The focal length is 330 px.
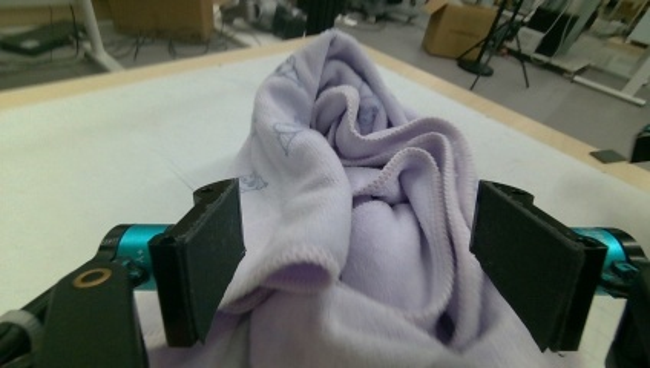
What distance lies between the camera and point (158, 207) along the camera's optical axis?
212mm

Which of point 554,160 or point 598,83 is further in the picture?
point 598,83

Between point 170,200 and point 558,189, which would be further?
point 558,189

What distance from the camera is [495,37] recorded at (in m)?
2.504

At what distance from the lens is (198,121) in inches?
11.48

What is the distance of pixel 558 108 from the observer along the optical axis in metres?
2.178

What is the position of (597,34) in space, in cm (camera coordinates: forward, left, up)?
(382.4, -314.5, 173.2)

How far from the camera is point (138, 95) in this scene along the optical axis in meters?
0.309

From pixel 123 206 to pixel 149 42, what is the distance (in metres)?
2.150

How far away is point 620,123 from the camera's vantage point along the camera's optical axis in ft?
7.058

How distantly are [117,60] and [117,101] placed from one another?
177.2 cm

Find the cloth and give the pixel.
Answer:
(361, 223)

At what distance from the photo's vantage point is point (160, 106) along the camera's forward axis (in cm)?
30.0

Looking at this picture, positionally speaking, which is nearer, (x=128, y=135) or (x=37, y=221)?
(x=37, y=221)

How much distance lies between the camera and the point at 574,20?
2.730 meters

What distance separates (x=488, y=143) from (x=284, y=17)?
7.167 feet

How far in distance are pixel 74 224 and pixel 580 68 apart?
359.3cm

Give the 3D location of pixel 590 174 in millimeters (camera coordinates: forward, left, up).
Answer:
(331, -266, 10)
